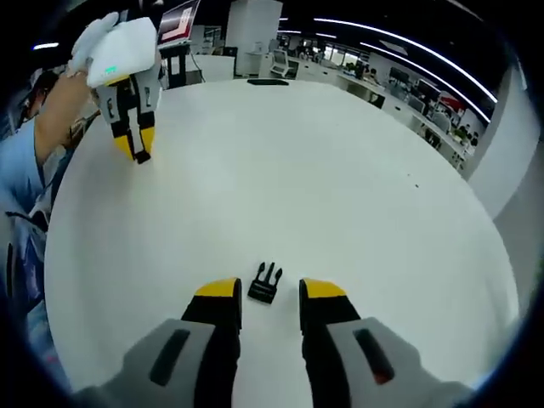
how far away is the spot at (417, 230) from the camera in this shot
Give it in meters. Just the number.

0.192

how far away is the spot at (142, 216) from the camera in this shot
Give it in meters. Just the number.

0.152

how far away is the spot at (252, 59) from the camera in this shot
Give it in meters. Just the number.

3.090

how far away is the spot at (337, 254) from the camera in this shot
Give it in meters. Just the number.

0.158

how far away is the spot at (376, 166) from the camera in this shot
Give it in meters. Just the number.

0.279

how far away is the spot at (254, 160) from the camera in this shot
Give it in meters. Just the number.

0.234

